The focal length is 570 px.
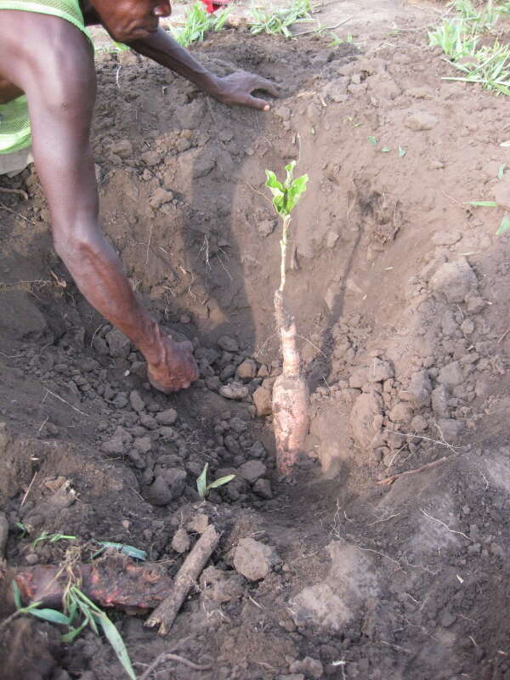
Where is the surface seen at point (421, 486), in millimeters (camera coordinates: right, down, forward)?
(652, 575, 2236)

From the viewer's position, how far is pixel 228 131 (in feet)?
12.0

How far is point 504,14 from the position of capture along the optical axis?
4.20 meters

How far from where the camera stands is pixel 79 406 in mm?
2652

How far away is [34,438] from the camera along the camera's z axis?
2174 millimetres

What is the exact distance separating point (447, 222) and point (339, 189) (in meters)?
0.74

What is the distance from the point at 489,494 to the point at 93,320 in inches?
89.6

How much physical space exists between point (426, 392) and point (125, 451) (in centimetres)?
134

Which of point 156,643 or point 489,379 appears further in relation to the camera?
point 489,379

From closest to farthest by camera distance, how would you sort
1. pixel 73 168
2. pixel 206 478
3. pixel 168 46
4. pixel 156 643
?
pixel 156 643 → pixel 73 168 → pixel 206 478 → pixel 168 46

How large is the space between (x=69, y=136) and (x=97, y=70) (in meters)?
1.87

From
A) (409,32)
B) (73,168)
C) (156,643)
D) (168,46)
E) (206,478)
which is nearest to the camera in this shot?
(156,643)

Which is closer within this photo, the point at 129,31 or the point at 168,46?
the point at 129,31

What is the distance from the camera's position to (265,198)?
366 centimetres

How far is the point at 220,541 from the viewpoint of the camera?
2.14 meters

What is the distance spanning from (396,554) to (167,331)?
183cm

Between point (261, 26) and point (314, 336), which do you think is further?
point (261, 26)

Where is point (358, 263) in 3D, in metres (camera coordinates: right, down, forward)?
(0.62, -0.46, 3.45)

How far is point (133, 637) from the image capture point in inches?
72.0

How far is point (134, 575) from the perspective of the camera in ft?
6.28

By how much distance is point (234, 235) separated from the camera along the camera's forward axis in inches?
142

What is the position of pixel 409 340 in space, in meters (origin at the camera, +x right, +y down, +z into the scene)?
(0.74, 0.00, 2.74)

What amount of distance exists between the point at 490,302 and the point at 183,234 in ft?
5.96
